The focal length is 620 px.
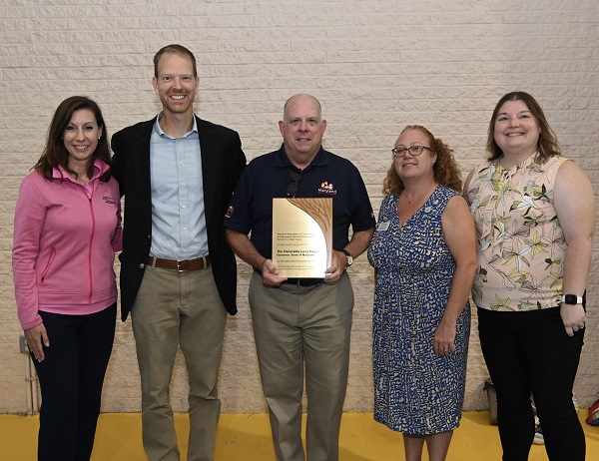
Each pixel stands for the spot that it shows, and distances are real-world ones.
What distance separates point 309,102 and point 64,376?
148 cm

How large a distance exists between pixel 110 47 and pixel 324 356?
228cm

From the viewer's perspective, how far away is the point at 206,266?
270 centimetres

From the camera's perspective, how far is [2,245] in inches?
150

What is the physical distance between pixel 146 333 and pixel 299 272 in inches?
29.2

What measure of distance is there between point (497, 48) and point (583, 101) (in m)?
0.62

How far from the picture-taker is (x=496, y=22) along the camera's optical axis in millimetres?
3656

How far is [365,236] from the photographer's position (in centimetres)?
276

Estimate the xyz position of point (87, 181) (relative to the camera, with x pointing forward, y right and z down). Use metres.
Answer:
(2.49, -0.86, -0.20)

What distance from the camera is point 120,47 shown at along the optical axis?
367 cm

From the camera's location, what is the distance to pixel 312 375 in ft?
8.98

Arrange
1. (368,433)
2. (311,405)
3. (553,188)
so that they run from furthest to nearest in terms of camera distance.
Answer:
1. (368,433)
2. (311,405)
3. (553,188)

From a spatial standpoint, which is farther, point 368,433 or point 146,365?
point 368,433

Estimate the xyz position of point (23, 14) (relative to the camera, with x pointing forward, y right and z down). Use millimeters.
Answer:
(3631, -1627, -1274)

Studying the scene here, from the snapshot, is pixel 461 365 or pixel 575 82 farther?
pixel 575 82

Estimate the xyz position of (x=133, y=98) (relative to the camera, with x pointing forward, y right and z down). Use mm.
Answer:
(3727, -1005, -800)

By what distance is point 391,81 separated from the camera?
371cm

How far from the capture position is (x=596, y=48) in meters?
3.68

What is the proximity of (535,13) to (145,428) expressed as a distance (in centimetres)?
315

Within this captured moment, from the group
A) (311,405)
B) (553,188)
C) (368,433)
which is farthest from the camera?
(368,433)

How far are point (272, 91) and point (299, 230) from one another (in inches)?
57.6

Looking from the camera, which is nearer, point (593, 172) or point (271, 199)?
point (271, 199)

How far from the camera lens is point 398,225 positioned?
2.52 meters
